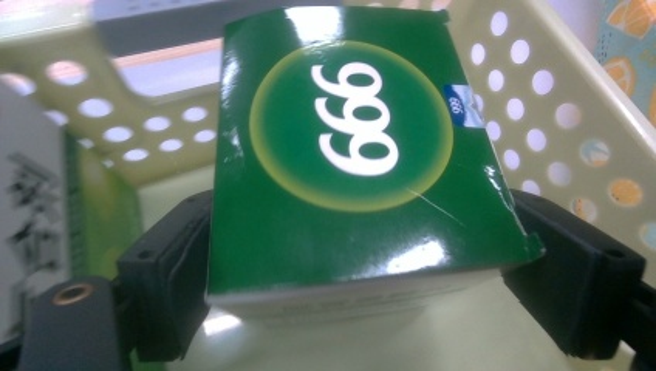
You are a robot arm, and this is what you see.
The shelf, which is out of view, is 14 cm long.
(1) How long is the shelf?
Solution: The shelf is 14 cm long.
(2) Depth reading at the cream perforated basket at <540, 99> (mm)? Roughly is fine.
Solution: around 121 mm
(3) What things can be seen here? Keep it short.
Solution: Green box, perforated basket, black gripper jaws, another partly green box, fruit-patterned surface
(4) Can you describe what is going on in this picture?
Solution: A green box with white numerals inside a lighter circle sits between two black gripper jaws, over a pale, cream or yellowish basket with round holes in its sides. Another box, partly green with dark printing on a pale side, is at the left edge. Part of a surface with an orange fruit pattern shows at the top right.
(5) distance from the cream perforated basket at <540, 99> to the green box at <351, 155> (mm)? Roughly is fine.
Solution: around 90 mm
